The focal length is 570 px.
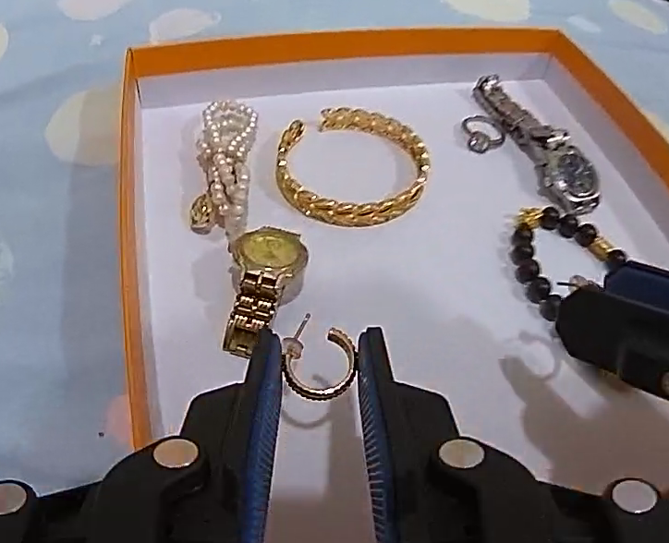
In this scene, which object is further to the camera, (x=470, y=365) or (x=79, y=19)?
(x=79, y=19)

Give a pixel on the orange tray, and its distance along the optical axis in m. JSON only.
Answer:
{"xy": [640, 128], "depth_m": 0.214}

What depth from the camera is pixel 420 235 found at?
0.199 m

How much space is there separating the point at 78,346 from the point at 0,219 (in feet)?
0.212

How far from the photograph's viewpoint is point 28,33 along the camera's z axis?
0.825 ft

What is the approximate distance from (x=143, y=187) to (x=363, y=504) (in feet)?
0.433

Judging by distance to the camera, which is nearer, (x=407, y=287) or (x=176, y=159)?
(x=407, y=287)

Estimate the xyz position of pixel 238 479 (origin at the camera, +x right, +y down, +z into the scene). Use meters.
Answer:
(-0.014, 0.031, 0.079)

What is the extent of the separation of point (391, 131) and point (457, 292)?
0.252 feet

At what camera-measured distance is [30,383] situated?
149 mm

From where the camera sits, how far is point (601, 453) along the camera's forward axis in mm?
155

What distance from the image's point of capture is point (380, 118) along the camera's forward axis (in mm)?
224

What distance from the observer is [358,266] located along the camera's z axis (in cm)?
18.9

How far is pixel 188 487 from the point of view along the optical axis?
76mm

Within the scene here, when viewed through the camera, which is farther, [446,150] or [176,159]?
[446,150]

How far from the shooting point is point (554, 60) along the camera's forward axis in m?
0.256

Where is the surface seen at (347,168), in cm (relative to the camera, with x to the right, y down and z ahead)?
(0.5, -3.9, 21.5)

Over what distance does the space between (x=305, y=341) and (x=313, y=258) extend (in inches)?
1.33
